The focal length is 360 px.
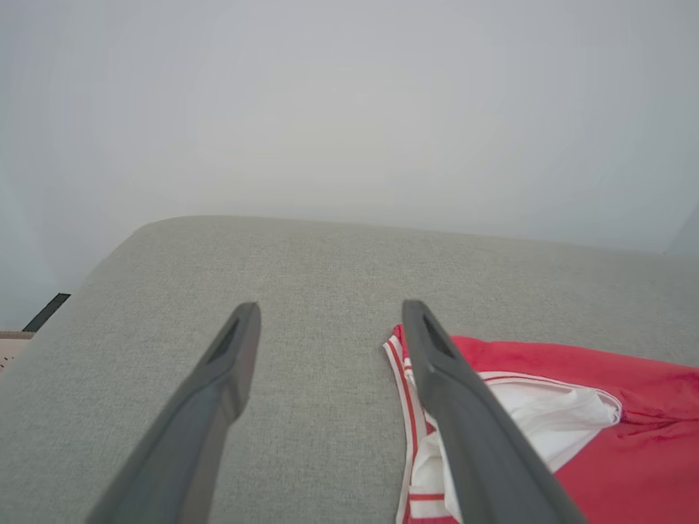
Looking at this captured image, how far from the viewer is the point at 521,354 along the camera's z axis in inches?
12.36

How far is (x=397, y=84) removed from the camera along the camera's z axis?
0.567 metres

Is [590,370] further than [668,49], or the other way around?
[668,49]

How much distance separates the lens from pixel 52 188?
0.644m

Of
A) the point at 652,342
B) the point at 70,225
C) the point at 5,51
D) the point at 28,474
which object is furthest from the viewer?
the point at 70,225

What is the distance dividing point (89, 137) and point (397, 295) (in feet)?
1.995

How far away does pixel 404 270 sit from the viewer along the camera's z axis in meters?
0.426

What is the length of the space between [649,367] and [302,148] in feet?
1.794

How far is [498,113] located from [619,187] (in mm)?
304

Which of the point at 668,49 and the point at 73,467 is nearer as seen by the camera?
the point at 73,467

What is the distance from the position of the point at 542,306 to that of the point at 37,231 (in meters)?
0.908

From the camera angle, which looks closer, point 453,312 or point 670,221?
point 453,312

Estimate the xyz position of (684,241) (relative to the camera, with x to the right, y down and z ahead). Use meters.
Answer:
(0.721, -0.044, 0.768)

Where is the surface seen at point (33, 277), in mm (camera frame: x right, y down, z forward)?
(-666, 34, 709)

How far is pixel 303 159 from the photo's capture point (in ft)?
2.076

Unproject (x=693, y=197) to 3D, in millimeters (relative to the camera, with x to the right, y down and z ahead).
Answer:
(690, -129, 710)

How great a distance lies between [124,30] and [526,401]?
0.700 meters

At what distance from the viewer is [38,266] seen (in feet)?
2.353

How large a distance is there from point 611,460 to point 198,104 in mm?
675

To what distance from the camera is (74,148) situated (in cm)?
60.5

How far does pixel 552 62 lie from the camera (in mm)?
555

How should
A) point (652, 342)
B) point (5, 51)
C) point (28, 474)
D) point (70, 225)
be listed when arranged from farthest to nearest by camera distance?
point (70, 225)
point (5, 51)
point (652, 342)
point (28, 474)

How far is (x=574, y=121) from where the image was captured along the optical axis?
0.612m
